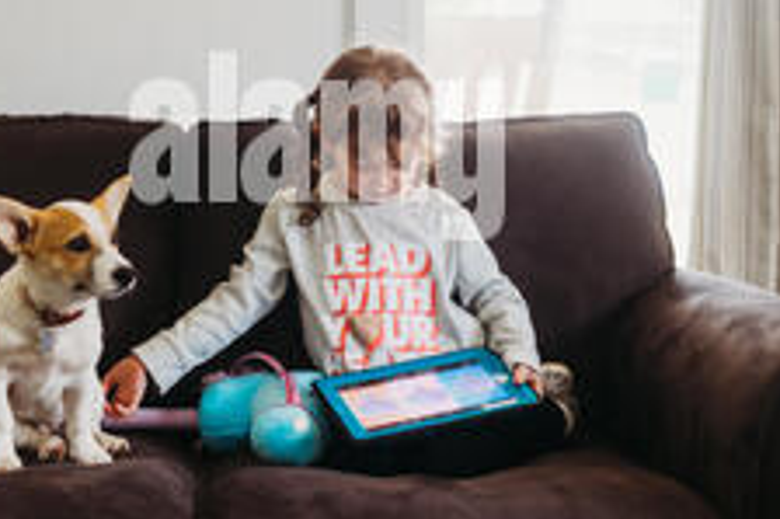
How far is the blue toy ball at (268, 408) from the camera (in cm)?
155.6
